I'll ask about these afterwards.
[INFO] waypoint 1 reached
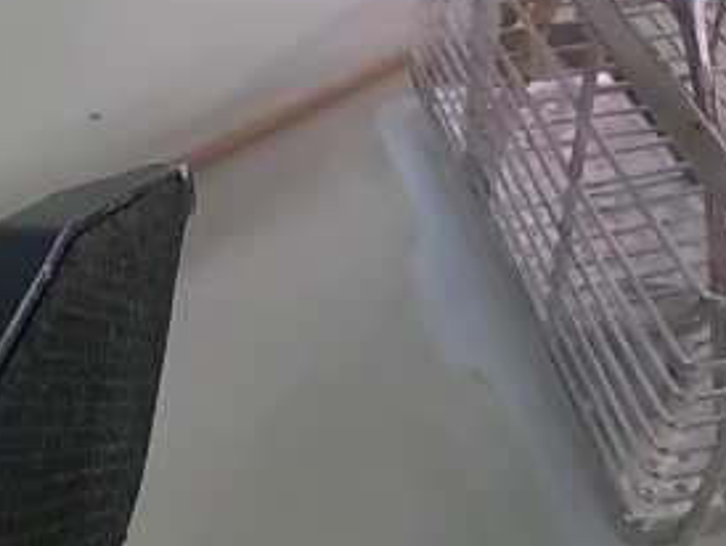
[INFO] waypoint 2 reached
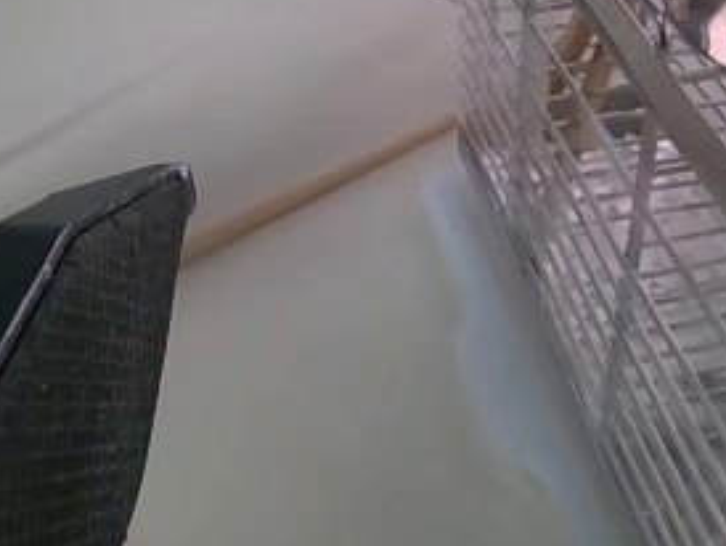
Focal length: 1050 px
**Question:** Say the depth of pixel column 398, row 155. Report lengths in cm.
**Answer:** Pixel column 398, row 155 lies at roughly 38.5 cm from the camera.

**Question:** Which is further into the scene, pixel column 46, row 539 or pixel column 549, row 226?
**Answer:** Comparing pixel column 46, row 539 with pixel column 549, row 226, the object at greater depth is pixel column 549, row 226.

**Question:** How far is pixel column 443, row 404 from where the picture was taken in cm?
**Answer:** Measured from the camera, pixel column 443, row 404 is 30.5 cm away.

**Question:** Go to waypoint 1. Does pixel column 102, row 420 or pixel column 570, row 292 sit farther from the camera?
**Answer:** When pixel column 102, row 420 and pixel column 570, row 292 are compared by camera distance, the farther is pixel column 570, row 292.

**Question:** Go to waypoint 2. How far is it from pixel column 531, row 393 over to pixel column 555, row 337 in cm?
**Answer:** The segment joining pixel column 531, row 393 and pixel column 555, row 337 has a length of 1.7 cm.

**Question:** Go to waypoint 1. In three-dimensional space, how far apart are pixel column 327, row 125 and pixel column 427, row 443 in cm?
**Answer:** In the real scene, pixel column 327, row 125 and pixel column 427, row 443 are separated by 14.1 cm, point to point.

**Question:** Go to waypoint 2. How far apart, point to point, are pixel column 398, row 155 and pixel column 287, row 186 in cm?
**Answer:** The direct distance between pixel column 398, row 155 and pixel column 287, row 186 works out to 4.3 cm.

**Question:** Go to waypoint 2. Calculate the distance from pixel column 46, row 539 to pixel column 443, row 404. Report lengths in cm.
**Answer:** distance from pixel column 46, row 539 to pixel column 443, row 404 is roughly 23.8 cm

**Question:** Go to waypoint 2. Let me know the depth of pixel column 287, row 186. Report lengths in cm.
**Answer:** The z-distance from the camera to pixel column 287, row 186 is 37.5 cm.

